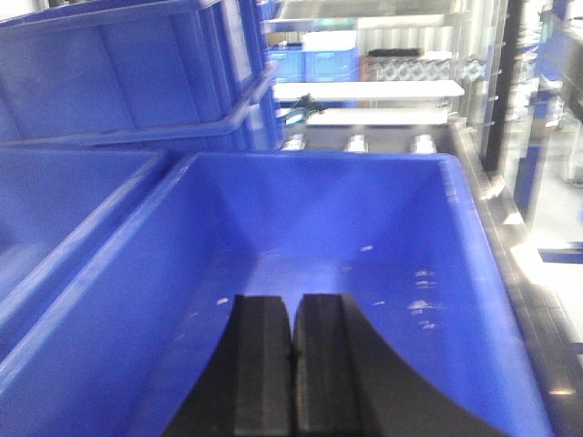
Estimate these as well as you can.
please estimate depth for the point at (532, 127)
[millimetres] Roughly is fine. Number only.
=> 831
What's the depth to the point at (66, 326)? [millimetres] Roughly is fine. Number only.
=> 359
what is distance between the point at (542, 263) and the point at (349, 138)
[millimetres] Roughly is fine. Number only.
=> 472
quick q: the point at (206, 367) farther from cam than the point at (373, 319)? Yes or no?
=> no
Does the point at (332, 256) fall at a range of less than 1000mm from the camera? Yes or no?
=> yes
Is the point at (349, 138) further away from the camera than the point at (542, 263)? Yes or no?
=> yes
